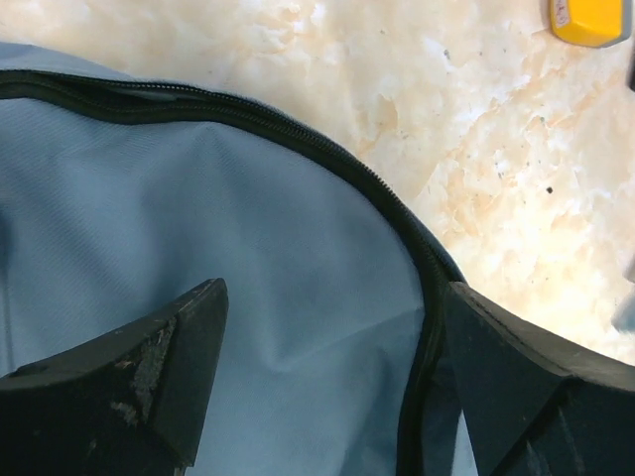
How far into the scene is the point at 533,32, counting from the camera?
About 27.8 centimeters from the camera.
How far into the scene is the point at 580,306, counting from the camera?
About 30.2 centimeters from the camera.
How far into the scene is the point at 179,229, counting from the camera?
About 15.5 centimeters from the camera.
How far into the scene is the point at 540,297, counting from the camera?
About 28.9 centimeters from the camera.
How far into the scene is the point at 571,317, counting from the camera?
About 29.9 centimeters from the camera.
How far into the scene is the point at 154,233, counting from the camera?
About 14.9 centimeters from the camera.
